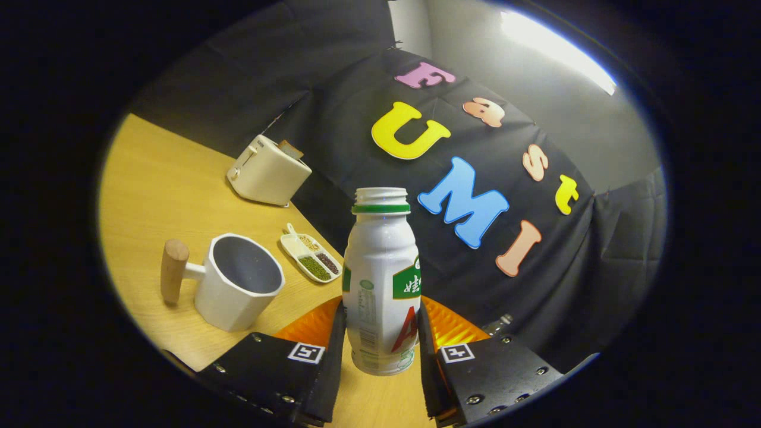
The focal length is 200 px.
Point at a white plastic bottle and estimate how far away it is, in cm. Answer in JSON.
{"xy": [381, 283], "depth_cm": 10.2}
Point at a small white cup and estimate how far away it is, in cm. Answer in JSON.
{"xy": [241, 278], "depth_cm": 16.1}
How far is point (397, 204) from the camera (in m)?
0.108
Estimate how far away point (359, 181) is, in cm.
71.4
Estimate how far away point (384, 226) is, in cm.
10.6
